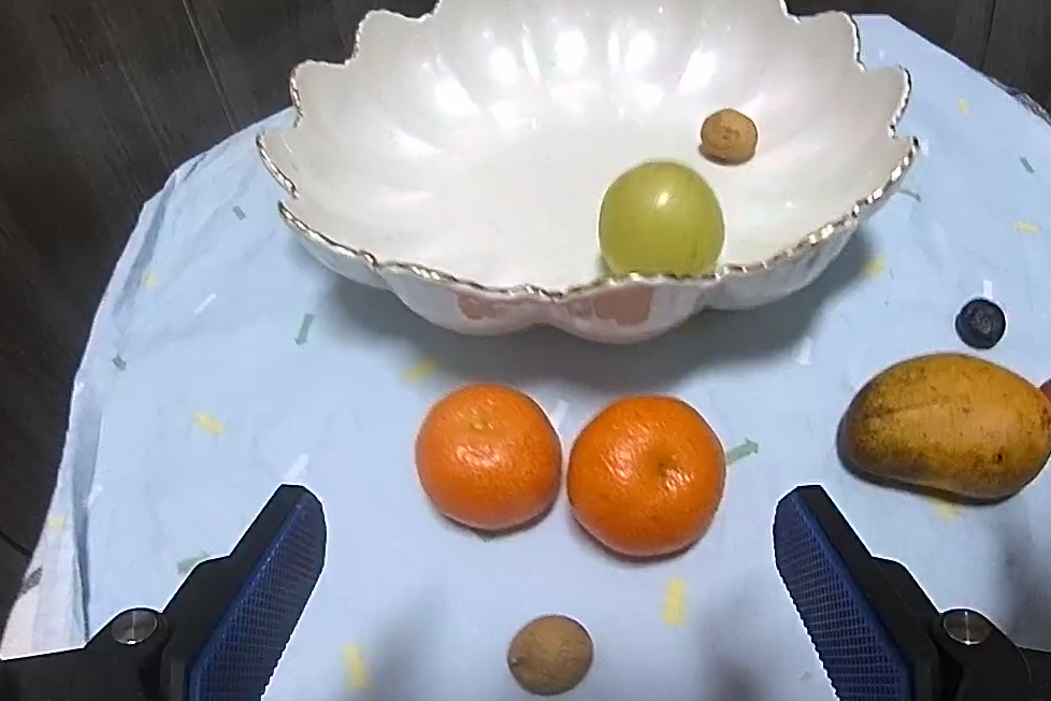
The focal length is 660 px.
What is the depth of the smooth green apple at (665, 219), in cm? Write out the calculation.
Actual size: about 4.6 cm
Edge pixels: (599, 219), (723, 219)
Size in the image = 723 - 599 = 124 px
Distance = focal length * actual size / size in the image = 660 * 4.6 / 124 = 24.5 cm
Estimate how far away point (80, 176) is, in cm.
38.0
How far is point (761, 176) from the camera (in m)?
0.30
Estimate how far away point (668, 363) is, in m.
0.24
